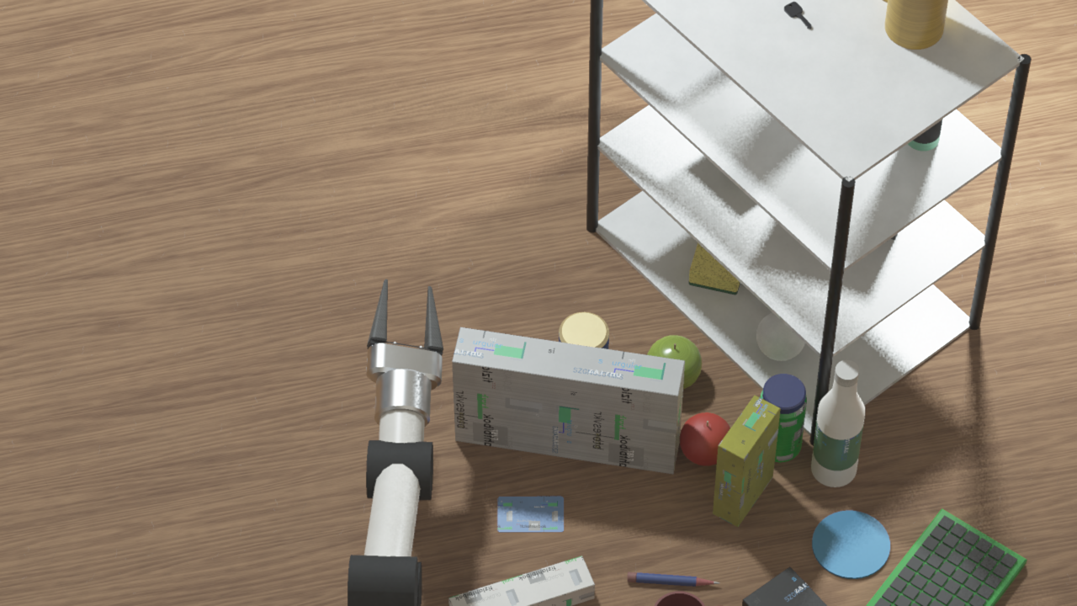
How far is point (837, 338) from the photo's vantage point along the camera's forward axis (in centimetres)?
415.1

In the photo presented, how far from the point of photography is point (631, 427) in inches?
164.85

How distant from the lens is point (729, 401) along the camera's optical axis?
4.33 m

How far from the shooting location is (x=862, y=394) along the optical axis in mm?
4326

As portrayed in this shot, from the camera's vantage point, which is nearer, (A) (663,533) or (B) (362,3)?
(A) (663,533)

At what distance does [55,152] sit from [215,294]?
342 mm

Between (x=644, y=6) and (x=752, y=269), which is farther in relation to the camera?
(x=644, y=6)

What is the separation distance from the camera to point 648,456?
166.82 inches

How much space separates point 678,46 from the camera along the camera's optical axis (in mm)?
4188

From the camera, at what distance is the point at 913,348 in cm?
436.8

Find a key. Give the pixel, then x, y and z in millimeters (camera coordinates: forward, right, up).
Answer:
[796, 12], at (3972, 316, 356)

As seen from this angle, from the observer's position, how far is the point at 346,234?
4488 mm

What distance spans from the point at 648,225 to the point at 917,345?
1.352 ft

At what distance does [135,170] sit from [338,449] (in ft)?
1.82

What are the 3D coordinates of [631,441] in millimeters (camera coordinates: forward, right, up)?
(4215, 121, -180)

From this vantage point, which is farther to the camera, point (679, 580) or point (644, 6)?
point (644, 6)

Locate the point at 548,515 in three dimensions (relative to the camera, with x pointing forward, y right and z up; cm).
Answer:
(422.5, 1.3, -27.7)

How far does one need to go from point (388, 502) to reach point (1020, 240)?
1060 mm
